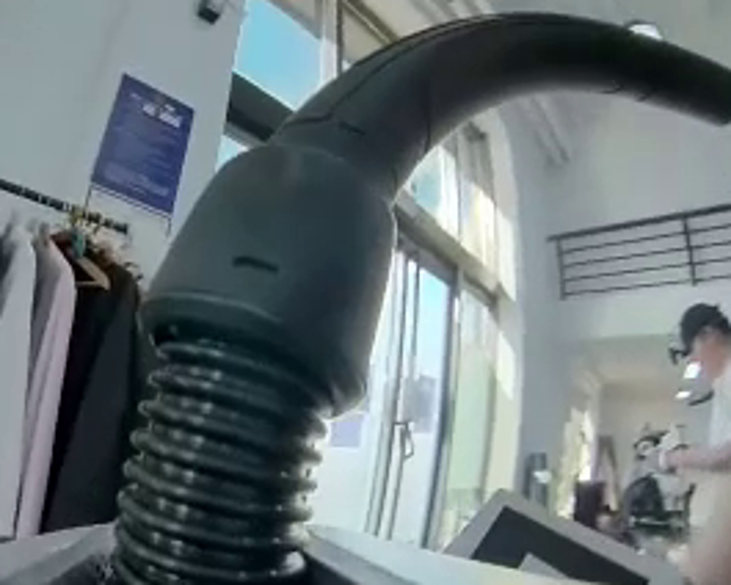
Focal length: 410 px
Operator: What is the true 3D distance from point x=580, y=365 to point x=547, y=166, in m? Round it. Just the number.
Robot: 2.6
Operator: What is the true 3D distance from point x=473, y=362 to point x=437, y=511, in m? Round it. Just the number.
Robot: 1.3
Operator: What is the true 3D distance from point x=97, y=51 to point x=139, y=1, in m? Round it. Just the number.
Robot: 0.3
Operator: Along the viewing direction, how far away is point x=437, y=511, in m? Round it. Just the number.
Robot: 3.2
